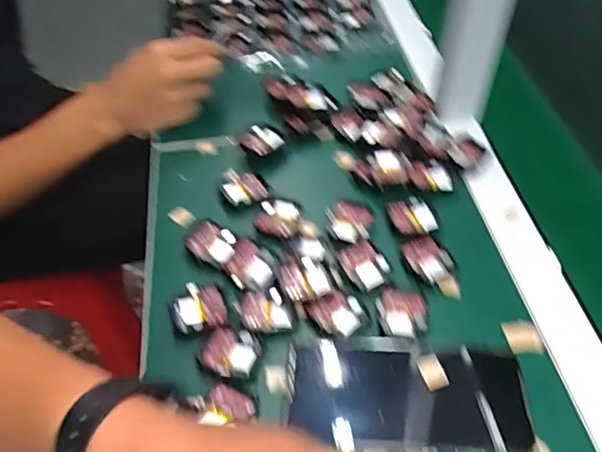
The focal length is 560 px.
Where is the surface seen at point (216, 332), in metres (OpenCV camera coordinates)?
(-0.064, 0.080, 0.422)

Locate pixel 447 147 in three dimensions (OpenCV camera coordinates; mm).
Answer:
(147, -79, 558)

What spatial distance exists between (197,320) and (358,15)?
499mm

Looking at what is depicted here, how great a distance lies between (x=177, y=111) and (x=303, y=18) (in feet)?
0.835

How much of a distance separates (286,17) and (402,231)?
0.402 metres

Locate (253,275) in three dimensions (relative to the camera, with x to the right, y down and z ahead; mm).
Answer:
(-39, 40, 455)

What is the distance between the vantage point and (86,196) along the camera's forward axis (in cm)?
64.4

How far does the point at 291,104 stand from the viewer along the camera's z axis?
0.599 meters

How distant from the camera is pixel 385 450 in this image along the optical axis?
1.176 ft

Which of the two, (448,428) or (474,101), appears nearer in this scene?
(448,428)

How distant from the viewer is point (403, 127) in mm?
564

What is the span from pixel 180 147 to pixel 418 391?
0.351 metres

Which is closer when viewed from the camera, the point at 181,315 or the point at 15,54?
the point at 181,315

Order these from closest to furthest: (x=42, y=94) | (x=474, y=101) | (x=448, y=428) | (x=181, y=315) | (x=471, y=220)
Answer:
(x=448, y=428), (x=181, y=315), (x=471, y=220), (x=474, y=101), (x=42, y=94)

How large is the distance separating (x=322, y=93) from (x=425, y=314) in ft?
0.922

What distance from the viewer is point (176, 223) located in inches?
20.01

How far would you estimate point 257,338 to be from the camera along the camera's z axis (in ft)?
1.369

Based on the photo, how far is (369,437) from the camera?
361mm

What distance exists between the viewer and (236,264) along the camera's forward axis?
0.456 metres

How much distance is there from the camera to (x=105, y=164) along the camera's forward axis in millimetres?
616

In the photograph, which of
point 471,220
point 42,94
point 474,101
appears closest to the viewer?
point 471,220

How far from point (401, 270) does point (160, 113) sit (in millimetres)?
309
